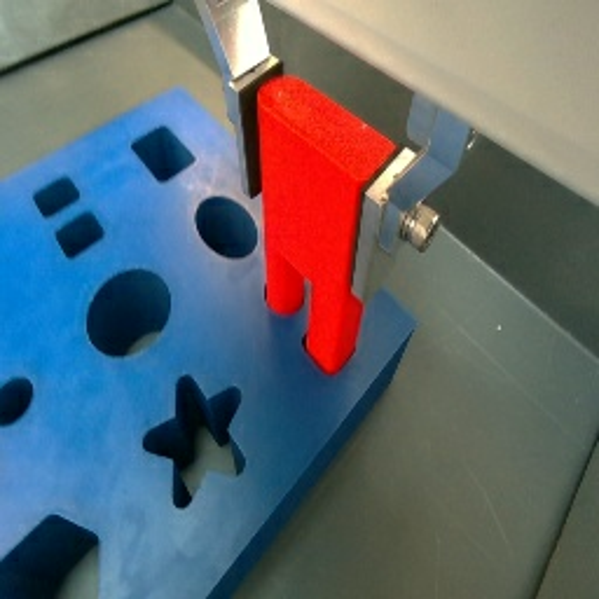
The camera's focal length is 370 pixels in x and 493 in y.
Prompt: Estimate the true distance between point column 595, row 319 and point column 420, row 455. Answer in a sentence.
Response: Point column 420, row 455 lies at a distance from point column 595, row 319 of about 5.7in.

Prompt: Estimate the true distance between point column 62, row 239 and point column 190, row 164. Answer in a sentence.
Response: Point column 190, row 164 lies at a distance from point column 62, row 239 of about 3.5in.

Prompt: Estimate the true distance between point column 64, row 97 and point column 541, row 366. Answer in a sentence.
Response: Point column 541, row 366 lies at a distance from point column 64, row 97 of about 17.8in.

